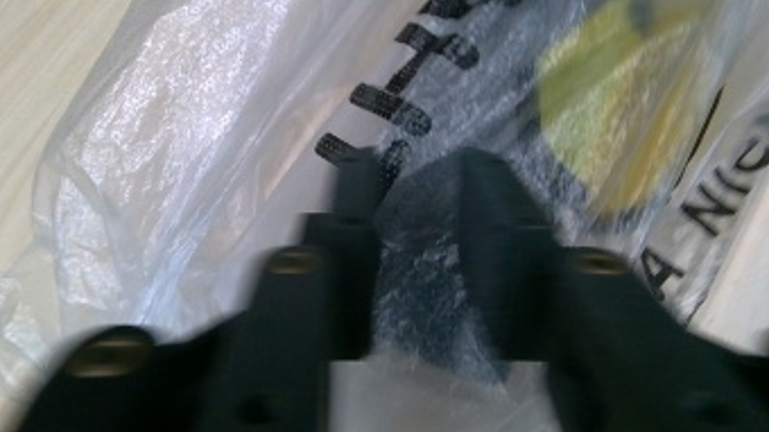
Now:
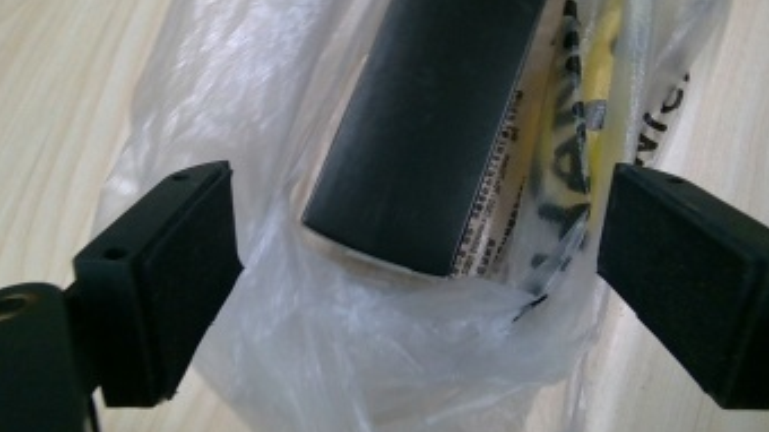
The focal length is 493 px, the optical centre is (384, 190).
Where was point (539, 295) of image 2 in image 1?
hidden
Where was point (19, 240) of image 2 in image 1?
out of view
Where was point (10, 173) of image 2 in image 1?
[5, 145]
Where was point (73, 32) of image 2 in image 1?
[106, 10]
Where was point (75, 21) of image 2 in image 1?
out of view
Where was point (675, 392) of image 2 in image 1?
out of view
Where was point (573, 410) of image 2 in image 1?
out of view
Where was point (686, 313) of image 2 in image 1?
on the gripper
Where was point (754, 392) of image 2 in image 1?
on the gripper
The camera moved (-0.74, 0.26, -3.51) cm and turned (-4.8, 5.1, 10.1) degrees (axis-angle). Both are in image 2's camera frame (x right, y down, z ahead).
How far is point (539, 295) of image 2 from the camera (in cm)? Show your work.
In image 1: hidden, so can't triangulate
Depth ≈ 16.5 cm
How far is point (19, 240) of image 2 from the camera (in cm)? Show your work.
In image 1: out of view, so can't triangulate
Depth ≈ 21.7 cm
